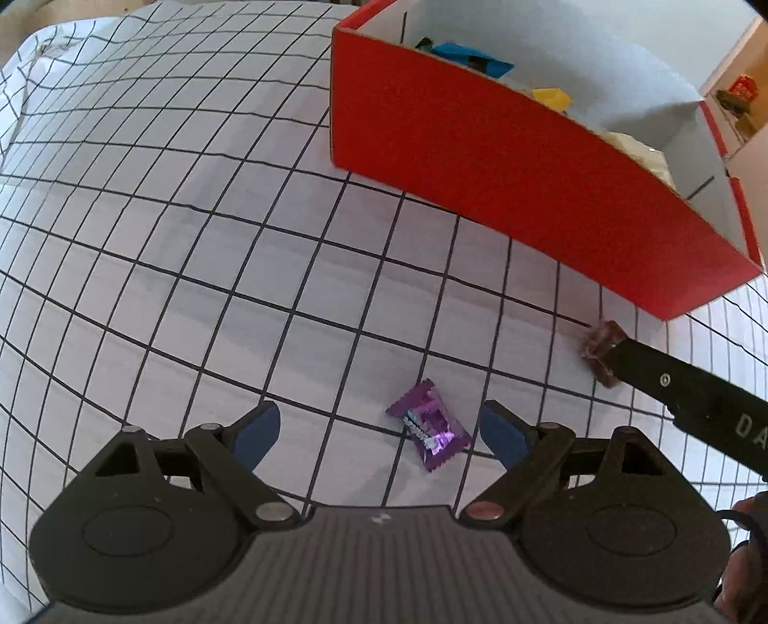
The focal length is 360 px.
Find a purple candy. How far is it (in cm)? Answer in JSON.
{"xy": [438, 436], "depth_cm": 17.3}
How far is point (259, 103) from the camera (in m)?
0.240
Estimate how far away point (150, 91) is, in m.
0.241
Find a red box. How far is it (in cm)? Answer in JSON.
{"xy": [417, 122], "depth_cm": 16.1}
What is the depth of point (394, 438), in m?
0.179
